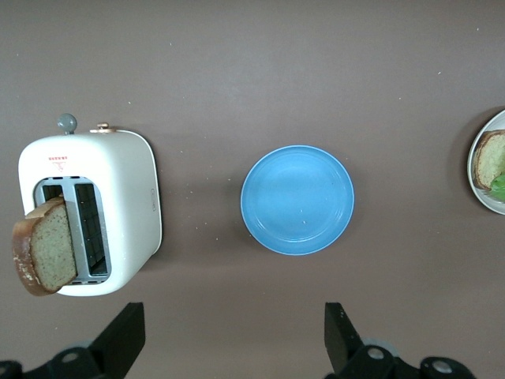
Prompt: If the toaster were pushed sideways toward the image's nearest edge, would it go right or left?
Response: left

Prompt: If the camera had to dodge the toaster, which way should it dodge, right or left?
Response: right

